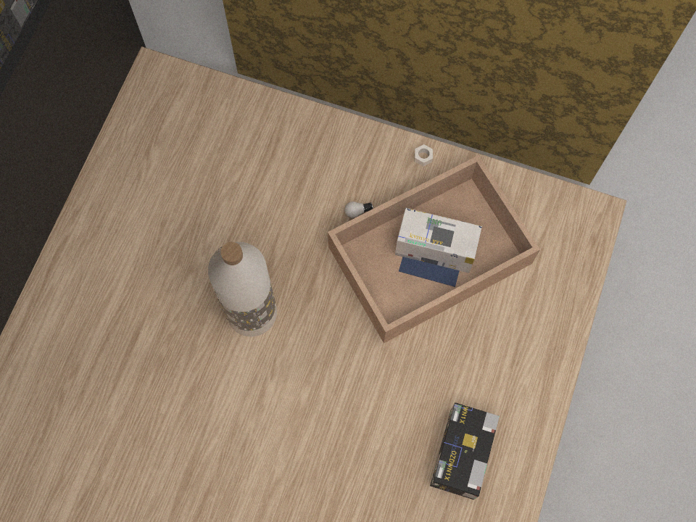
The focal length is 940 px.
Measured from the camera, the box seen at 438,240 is 1.59 meters away.
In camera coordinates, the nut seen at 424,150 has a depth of 1.72 meters.
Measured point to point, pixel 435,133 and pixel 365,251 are 0.90 meters apart.
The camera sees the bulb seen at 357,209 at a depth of 1.67 meters.
